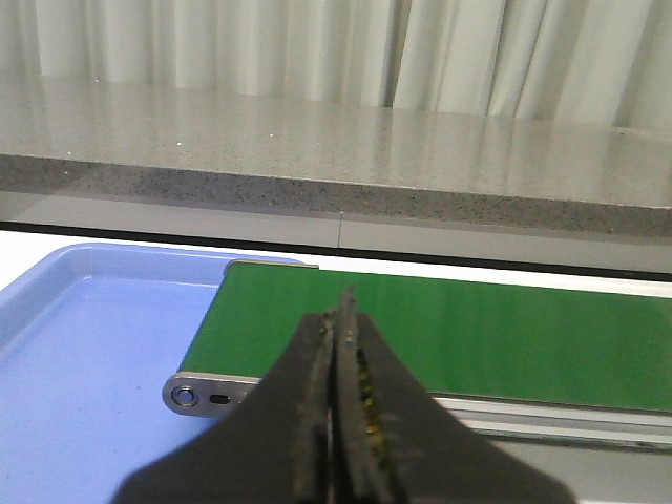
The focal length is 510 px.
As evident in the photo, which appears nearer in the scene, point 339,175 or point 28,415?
point 28,415

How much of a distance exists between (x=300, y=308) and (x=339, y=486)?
30.5cm

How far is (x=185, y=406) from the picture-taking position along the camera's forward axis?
303mm

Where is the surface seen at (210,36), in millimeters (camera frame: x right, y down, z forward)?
(-260, -396, 1066)

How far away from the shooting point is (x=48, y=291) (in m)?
0.47

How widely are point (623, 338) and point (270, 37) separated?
0.91 metres

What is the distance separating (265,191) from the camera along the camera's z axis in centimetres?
59.9

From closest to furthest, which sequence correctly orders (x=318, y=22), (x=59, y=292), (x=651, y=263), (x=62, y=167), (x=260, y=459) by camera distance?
(x=260, y=459) < (x=59, y=292) < (x=62, y=167) < (x=651, y=263) < (x=318, y=22)

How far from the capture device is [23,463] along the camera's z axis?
0.32 meters

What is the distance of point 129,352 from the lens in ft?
1.38

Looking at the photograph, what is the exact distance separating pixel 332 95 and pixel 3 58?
27.57 inches

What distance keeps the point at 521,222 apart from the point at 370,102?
62.2 centimetres

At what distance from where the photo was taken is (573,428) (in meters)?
0.31

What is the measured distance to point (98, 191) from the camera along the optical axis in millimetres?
603

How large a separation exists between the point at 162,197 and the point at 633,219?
21.67 inches

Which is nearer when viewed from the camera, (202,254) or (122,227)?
(202,254)

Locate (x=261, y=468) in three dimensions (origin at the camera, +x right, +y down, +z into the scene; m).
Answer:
(-0.009, 0.028, 0.060)

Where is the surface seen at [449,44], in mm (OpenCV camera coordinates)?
(238, -388, 1090)

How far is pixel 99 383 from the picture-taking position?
1.258 feet

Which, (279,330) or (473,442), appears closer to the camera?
(473,442)

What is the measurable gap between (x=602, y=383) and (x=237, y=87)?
0.96 meters

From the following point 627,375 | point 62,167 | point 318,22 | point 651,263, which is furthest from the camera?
point 318,22

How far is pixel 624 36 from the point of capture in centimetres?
108.6
